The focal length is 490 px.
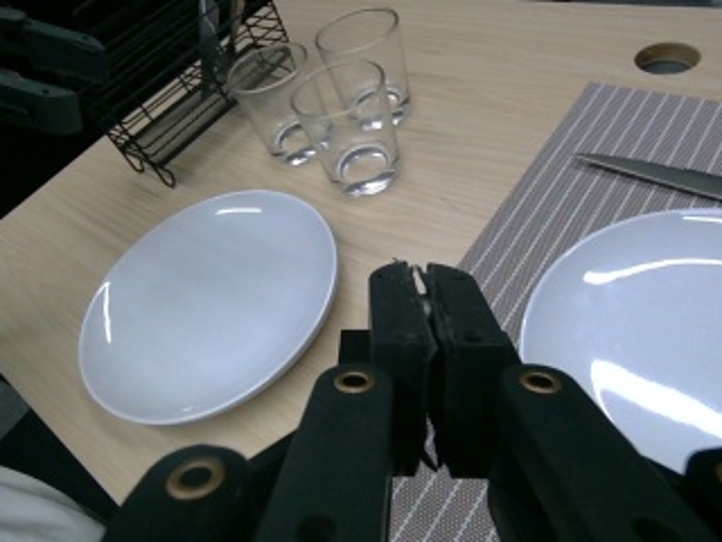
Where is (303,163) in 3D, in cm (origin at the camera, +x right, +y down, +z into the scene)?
(-5.4, -10.1, 46.1)

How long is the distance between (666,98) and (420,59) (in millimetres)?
241

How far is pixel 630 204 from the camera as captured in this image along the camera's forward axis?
332 millimetres

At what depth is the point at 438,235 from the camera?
362 mm

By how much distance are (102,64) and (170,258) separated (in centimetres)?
17.9

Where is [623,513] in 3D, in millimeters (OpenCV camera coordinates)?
(26, 24, 47)

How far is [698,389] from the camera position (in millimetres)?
245

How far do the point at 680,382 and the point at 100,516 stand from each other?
400 millimetres

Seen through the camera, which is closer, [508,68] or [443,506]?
[443,506]

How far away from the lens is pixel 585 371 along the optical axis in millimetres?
265

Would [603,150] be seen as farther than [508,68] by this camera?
No

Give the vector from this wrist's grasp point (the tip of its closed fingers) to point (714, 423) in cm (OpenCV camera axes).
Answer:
(16.1, 6.6, 12.1)

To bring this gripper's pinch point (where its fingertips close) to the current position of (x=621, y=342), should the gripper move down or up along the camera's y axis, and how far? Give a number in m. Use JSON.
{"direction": "down", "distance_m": 0.032}

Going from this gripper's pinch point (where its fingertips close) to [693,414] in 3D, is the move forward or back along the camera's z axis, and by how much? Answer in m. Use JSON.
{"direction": "forward", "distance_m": 0.126}

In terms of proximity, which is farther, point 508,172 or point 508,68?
point 508,68

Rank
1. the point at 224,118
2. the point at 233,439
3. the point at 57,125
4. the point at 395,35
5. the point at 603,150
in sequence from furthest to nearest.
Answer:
1. the point at 224,118
2. the point at 395,35
3. the point at 603,150
4. the point at 233,439
5. the point at 57,125

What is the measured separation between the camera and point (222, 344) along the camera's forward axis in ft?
1.146

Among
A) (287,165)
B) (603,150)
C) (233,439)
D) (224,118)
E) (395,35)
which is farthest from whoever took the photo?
(224,118)

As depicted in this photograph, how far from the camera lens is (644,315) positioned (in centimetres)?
27.6

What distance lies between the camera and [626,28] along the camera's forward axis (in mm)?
456

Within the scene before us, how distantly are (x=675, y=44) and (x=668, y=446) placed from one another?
36.7cm

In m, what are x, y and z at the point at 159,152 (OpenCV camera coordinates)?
(-0.213, -0.125, 0.522)

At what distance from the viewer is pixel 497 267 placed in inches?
13.02

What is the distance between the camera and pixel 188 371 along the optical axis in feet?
1.117

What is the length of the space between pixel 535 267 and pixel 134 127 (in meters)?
0.480

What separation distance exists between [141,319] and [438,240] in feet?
0.778

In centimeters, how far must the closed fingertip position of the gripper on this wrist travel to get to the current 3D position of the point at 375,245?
26.4
